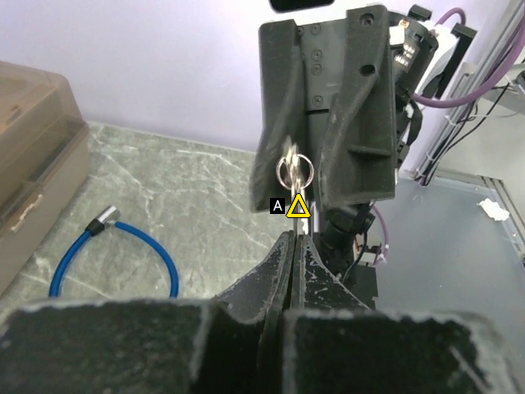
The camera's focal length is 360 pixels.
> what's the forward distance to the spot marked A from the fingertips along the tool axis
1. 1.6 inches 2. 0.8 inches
2
